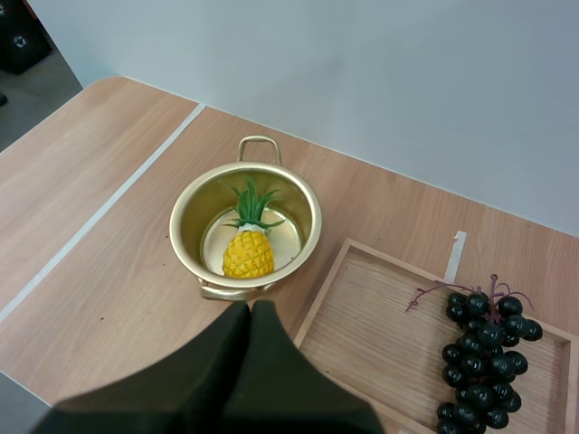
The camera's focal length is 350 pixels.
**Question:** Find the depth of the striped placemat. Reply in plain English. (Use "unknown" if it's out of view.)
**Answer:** unknown

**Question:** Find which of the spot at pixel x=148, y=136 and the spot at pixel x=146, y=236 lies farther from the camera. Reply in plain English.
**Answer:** Between the spot at pixel x=148, y=136 and the spot at pixel x=146, y=236, the more distant from the lens is the spot at pixel x=148, y=136.

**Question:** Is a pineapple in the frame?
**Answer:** Yes.

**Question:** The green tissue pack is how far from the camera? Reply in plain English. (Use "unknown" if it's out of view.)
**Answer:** unknown

